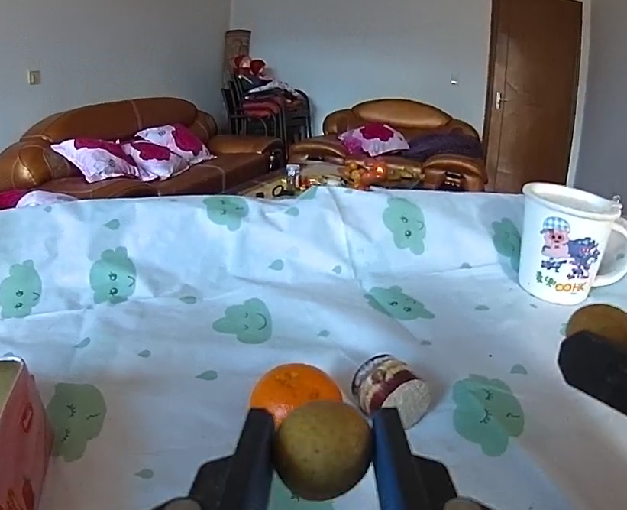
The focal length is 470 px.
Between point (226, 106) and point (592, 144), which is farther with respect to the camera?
point (226, 106)

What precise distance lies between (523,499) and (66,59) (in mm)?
3332

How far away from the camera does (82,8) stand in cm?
264.3

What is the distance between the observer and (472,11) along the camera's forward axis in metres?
3.802

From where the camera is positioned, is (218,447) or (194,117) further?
(194,117)

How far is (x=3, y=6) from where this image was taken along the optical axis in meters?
2.035

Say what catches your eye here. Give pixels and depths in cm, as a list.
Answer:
- greenish-brown round fruit [323, 449]: 10.1 cm
- small wrapped snack [392, 390]: 22.7 cm
- cloth-covered counter [184, 317]: 35.1 cm

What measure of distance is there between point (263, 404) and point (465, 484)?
10.7cm

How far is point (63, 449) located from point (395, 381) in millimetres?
181

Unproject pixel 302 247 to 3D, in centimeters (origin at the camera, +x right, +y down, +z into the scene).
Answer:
(-1.1, -0.7, 43.2)

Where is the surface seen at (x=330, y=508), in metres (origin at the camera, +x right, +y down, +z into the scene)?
(0.007, 0.113, 0.187)

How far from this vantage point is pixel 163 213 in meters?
0.422

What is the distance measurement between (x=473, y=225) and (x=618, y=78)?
376.8 cm

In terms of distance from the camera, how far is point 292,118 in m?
4.227

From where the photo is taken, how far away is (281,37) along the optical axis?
436.7cm

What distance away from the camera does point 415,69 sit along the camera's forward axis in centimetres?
410.1

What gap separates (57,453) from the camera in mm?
204

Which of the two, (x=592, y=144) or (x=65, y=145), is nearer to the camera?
(x=65, y=145)
